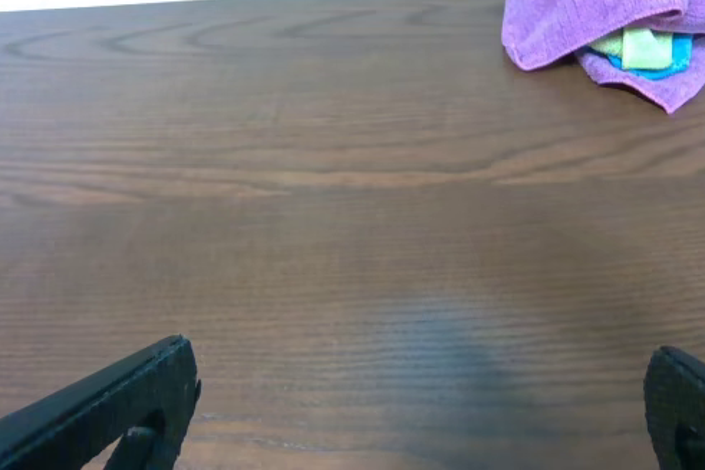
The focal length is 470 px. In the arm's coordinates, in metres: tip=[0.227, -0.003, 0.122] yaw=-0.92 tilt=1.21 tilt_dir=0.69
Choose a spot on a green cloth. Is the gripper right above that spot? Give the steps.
Green cloth: at (641, 45)
Spot straight below the gripper: below the picture
Gap right in the picture ≈ 0.167 m
Gap up in the picture ≈ 0.312 m
Picture right, in the arm's axes = (cos(yaw), sin(yaw)) = (cos(-0.92), sin(-0.92)) = (0.606, -0.796)
Picture up, in the arm's axes = (-sin(yaw), cos(yaw)) = (0.796, 0.606)
Move = gap right × picture right + gap up × picture up = 0.167 × (0.606, -0.796) + 0.312 × (0.796, 0.606) = (0.350, 0.056) m
Goal = tip + move = (0.227, -0.003) + (0.350, 0.056) = (0.577, 0.053) m
Length of the move = √(0.350² + 0.056²) = 0.354 m
Lined up (within 0.02 m)? 0.354 ≥ 0.02, so no
